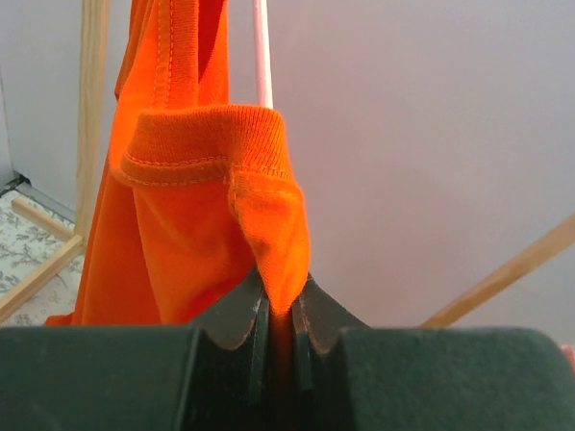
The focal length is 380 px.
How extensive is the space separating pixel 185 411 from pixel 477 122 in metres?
0.461

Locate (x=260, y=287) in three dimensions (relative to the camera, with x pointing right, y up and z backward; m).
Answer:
(-0.008, -0.020, -0.106)

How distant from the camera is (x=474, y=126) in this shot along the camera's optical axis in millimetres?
423

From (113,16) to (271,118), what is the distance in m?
0.439

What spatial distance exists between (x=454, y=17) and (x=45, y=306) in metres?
0.648

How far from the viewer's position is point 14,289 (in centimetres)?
52.2

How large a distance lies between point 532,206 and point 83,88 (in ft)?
1.798

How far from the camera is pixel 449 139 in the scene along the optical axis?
438 millimetres

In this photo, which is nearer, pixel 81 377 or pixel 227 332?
pixel 81 377

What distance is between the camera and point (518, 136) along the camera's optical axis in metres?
0.416

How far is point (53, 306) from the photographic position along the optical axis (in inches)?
21.99

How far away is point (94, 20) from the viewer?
0.372 metres

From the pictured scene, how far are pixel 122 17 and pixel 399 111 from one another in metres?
0.348

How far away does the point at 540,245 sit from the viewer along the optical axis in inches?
12.18

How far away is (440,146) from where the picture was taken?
0.446 m

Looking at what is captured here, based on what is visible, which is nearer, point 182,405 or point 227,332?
point 182,405

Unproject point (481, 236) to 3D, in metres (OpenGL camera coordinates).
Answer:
(0.256, -0.027, -0.497)

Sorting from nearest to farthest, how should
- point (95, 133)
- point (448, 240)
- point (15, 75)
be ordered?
1. point (95, 133)
2. point (448, 240)
3. point (15, 75)

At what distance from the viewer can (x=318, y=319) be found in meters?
0.083

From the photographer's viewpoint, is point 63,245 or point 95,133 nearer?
point 95,133

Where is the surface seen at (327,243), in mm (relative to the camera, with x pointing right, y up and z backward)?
(61, -43, -575)

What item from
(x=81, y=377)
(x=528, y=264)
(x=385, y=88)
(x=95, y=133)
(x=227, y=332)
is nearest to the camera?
(x=81, y=377)
